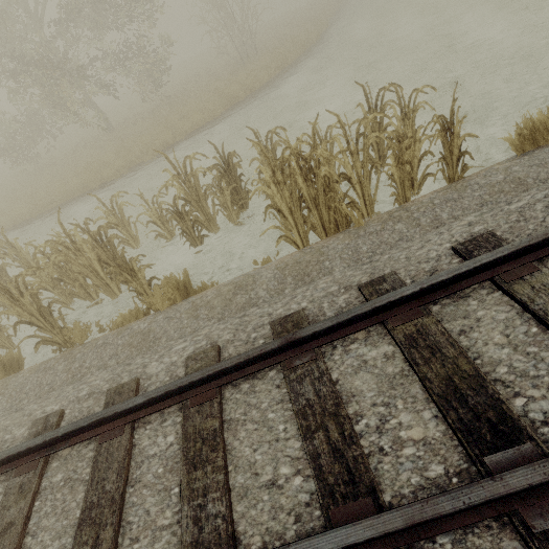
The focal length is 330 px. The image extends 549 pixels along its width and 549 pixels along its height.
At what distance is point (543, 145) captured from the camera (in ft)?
15.2

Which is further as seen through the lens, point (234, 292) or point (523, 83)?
point (523, 83)

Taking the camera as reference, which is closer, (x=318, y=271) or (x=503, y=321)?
(x=503, y=321)

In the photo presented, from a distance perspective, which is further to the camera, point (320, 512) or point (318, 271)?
point (318, 271)

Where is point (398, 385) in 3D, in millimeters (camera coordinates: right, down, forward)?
(961, 869, 2581)

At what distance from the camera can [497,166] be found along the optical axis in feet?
15.2

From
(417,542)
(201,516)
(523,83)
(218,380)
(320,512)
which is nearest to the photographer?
(417,542)

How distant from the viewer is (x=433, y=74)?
33.2ft

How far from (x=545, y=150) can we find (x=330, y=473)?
188 inches

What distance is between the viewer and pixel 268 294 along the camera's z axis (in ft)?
13.8

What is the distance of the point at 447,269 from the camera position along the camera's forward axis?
3.30 meters

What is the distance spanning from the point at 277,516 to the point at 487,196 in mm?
4073

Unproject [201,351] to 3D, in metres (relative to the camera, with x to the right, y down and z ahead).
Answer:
(-0.80, 0.85, 3.54)

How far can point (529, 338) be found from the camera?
2.53 meters

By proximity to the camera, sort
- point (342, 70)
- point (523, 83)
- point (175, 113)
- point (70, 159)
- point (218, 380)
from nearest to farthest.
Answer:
point (218, 380)
point (523, 83)
point (342, 70)
point (175, 113)
point (70, 159)

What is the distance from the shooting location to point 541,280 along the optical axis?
110 inches

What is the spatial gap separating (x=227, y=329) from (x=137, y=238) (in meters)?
5.51

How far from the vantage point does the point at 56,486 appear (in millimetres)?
2935

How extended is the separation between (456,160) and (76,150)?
72.1 feet

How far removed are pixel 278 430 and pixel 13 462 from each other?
2886 mm

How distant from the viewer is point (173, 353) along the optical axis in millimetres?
3773

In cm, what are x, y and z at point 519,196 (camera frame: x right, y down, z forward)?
(271, -85, 390)

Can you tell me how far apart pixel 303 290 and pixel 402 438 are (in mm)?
1952
